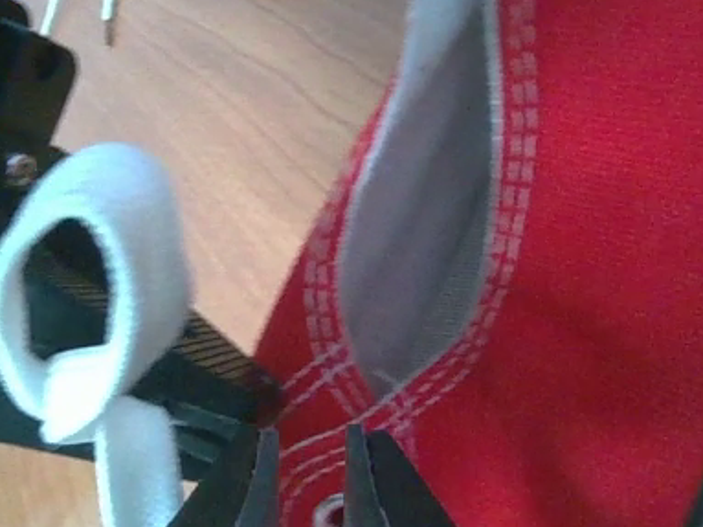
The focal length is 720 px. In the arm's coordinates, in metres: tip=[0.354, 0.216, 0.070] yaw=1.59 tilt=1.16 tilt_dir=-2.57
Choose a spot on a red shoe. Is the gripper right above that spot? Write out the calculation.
Red shoe: at (591, 270)
Spot straight below the gripper: (309, 468)
Gap right in the picture ~ 0.032 m
Gap up in the picture ~ 0.024 m
Picture right, in the arm's axes = (cos(yaw), sin(yaw)) = (cos(1.59), sin(1.59)) = (-0.019, 1.000)
Picture up, in the arm's axes = (-sin(yaw), cos(yaw)) = (-1.000, -0.019)
Move = gap right * picture right + gap up * picture up = 0.032 * (-0.019, 1.000) + 0.024 * (-1.000, -0.019) = (-0.025, 0.032) m
New position = tip + move = (0.354, 0.216) + (-0.025, 0.032) = (0.329, 0.248) m
Length of the move = sqrt((-0.025)**2 + 0.032**2) = 0.041 m
Lined up (within 0.02 m)? 0.041 >= 0.02, so no
